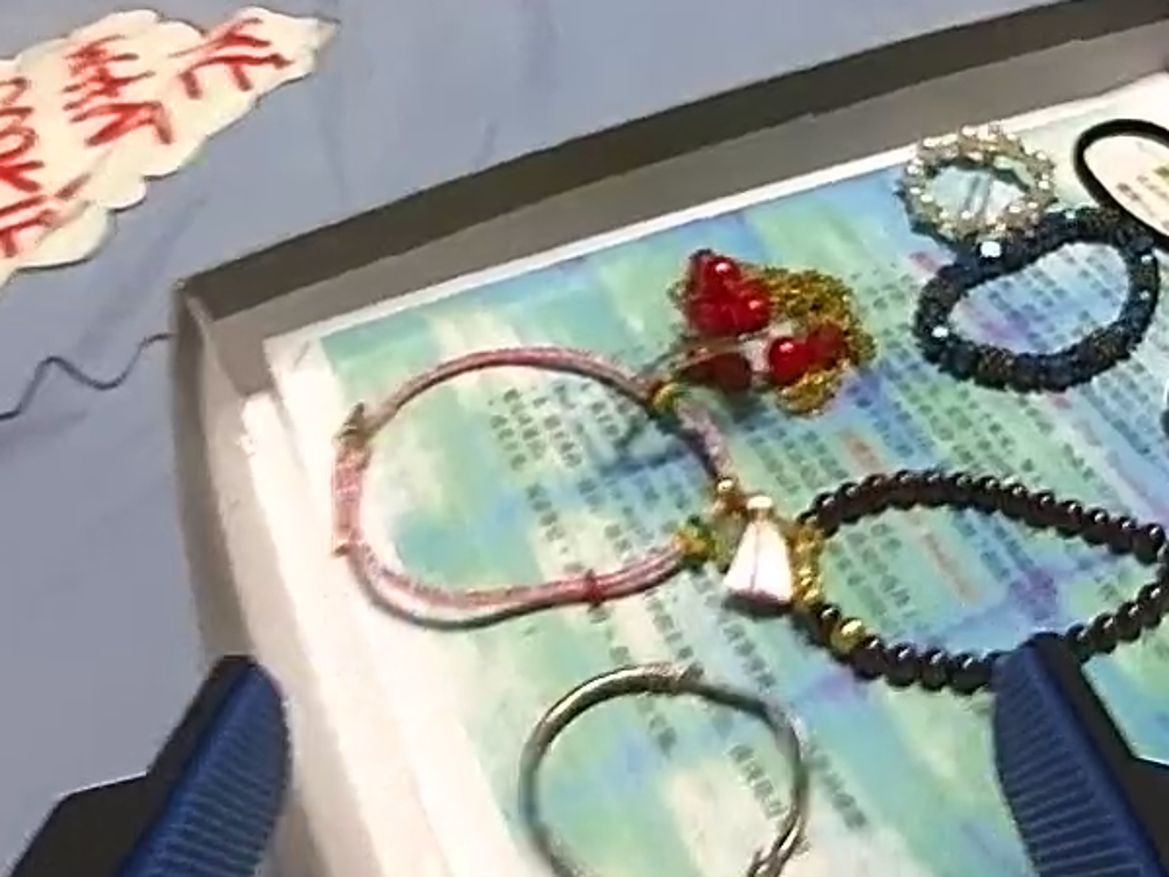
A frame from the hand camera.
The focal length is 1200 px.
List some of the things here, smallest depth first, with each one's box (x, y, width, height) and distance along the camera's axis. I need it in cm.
pink bracelet: [331, 345, 462, 281]; 22.1 cm
red bead bracelet: [657, 249, 218, 166]; 25.4 cm
black bead bracelet: [914, 209, 247, 183]; 27.6 cm
silver bangle: [900, 127, 158, 119]; 30.4 cm

